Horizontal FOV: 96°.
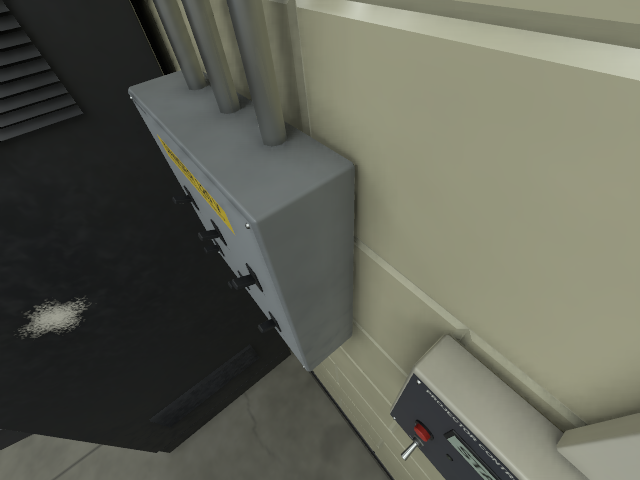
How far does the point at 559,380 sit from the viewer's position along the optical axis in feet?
0.62

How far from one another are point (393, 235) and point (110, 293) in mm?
699

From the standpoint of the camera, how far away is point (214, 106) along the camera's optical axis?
32.3 centimetres

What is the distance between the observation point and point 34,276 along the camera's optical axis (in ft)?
1.79

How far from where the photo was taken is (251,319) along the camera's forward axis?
43.69 inches

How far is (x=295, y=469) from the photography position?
1.25 m

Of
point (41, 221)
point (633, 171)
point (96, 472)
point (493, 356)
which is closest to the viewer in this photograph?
point (633, 171)

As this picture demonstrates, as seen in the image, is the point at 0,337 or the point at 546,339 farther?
the point at 0,337

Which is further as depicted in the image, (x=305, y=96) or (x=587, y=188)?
(x=305, y=96)

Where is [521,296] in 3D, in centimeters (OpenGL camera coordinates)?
(12.4, -3.5, -17.7)

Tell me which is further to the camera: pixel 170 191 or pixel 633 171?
pixel 170 191

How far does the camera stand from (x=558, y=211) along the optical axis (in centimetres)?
13.5

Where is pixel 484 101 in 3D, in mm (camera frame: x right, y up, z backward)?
(77, 65, -135)

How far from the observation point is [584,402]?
0.596 feet

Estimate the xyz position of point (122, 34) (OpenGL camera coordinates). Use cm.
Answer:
(-29.7, 30.9, -43.2)

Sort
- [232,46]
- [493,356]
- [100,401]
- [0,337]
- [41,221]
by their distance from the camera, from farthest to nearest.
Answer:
[100,401], [0,337], [41,221], [232,46], [493,356]

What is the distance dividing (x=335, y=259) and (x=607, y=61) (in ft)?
0.78

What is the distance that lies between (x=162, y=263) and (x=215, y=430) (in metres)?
1.07

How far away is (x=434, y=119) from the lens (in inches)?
6.31

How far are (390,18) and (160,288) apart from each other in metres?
0.79

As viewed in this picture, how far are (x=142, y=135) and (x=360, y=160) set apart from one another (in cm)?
47.8

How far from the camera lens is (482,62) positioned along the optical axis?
0.13m

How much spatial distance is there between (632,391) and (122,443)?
1.41m
